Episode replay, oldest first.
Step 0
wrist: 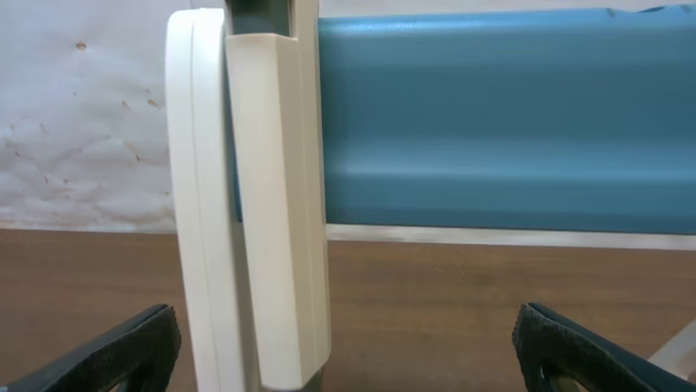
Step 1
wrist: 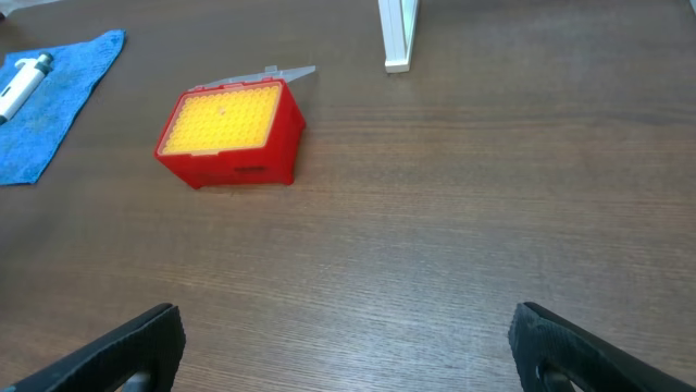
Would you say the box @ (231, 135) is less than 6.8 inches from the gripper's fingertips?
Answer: No.
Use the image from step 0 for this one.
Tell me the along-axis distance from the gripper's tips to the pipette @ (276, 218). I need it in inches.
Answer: Measured along the approach axis, the fingertips are short of the pipette @ (276, 218) by 0.5 inches.
